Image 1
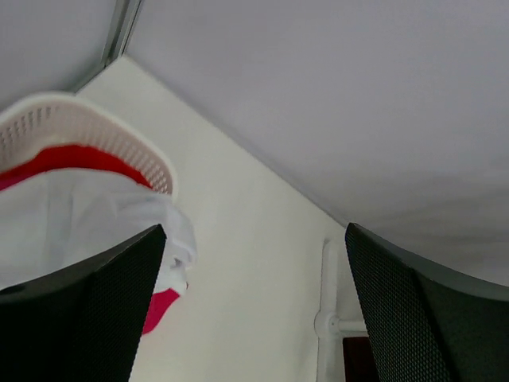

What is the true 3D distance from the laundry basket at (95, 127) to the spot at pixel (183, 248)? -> 23.9 cm.
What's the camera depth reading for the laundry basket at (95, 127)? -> 47.0 cm.
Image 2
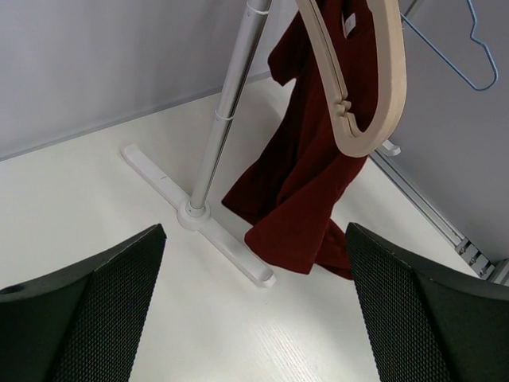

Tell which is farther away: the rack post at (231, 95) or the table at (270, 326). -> The table.
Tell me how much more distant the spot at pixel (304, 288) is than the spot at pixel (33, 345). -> 49.3 cm.
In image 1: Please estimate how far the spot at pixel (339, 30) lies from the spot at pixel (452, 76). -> 18.0 cm.
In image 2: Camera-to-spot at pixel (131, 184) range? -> 57.7 cm.
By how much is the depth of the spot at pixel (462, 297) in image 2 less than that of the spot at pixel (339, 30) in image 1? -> 39.5 cm.
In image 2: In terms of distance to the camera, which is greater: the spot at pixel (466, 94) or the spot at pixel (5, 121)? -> The spot at pixel (466, 94).
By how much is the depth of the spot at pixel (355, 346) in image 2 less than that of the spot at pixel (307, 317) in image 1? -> 12.0 cm.
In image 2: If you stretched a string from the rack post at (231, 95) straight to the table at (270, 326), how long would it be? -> 36.8 cm.
